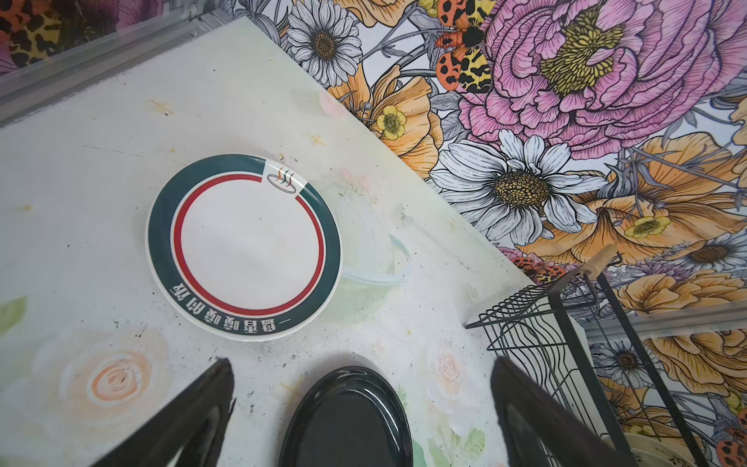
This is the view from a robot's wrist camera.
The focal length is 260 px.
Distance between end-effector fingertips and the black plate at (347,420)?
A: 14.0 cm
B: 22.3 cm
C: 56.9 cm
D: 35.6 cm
B

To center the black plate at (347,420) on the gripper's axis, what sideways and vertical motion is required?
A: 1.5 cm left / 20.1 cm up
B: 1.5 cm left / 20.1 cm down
B

